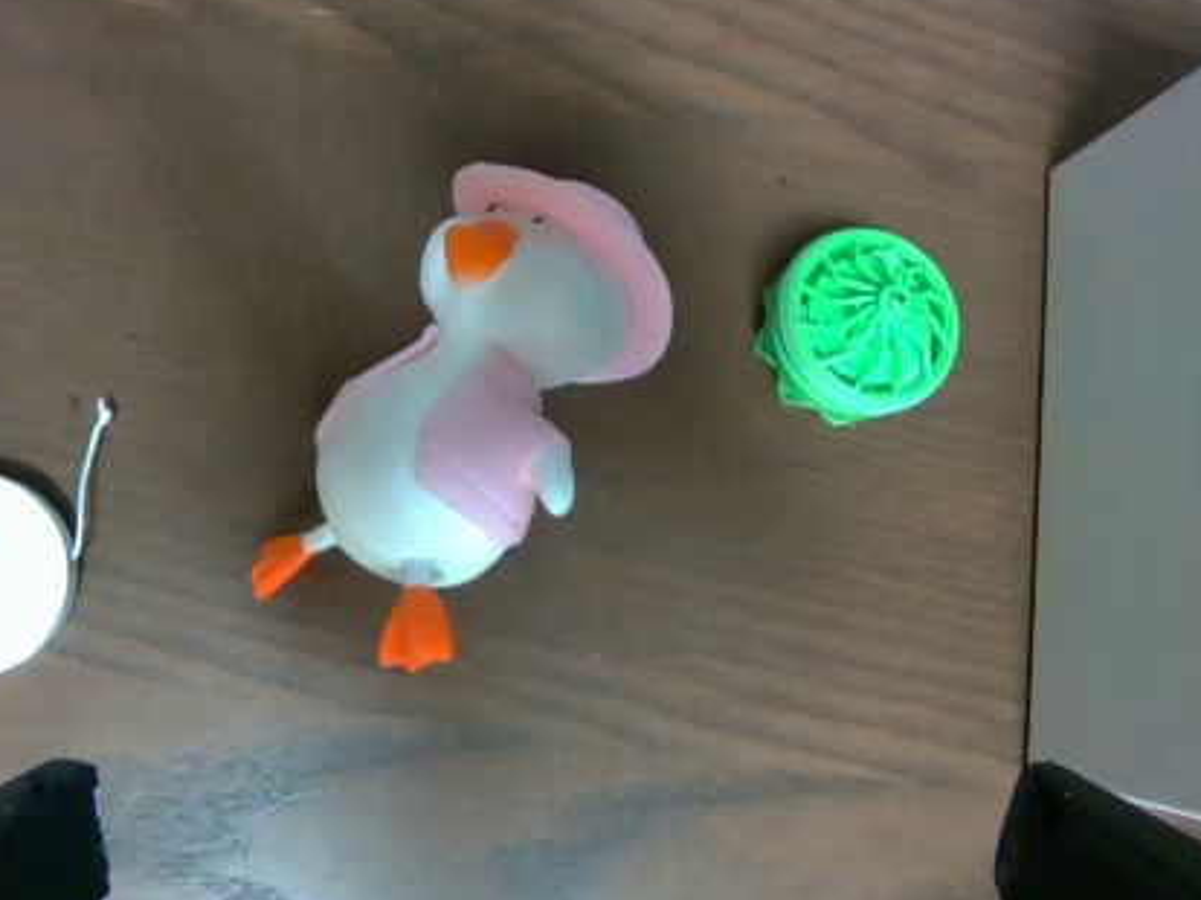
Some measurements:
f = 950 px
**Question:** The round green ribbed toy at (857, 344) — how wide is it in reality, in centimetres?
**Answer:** Best guess: 5.2 cm.

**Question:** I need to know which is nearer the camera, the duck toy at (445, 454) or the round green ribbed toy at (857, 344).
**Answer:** The duck toy sits closer.

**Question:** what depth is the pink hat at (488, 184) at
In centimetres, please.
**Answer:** Somewhere near 22.4 cm.

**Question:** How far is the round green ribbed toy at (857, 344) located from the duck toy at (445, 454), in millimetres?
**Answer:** About 119 mm, straight-line.

